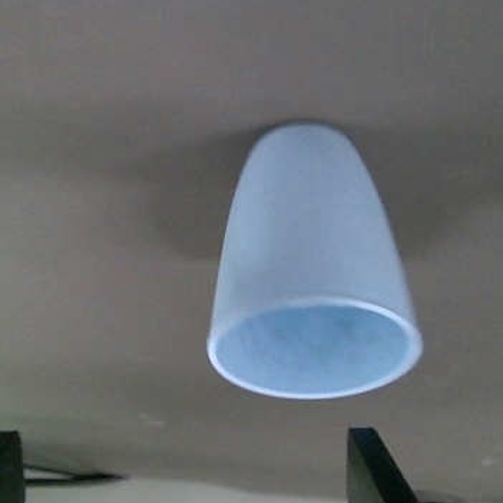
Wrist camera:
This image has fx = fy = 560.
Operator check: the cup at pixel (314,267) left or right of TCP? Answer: Right.
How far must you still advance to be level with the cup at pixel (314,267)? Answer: Approximately 2.0 centimeters.
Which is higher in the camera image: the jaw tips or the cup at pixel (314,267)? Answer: The cup at pixel (314,267).
